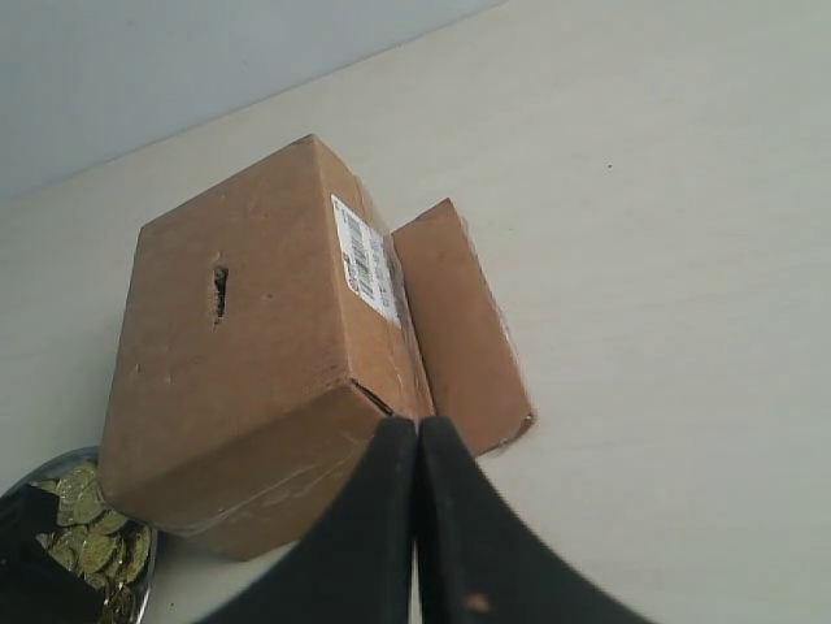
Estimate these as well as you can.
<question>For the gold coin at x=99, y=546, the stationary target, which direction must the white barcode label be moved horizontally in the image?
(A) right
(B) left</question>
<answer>(B)</answer>
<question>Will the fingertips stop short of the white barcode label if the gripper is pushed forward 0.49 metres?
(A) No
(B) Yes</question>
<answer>(A)</answer>
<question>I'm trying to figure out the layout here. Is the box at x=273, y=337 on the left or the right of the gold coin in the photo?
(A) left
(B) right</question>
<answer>(B)</answer>
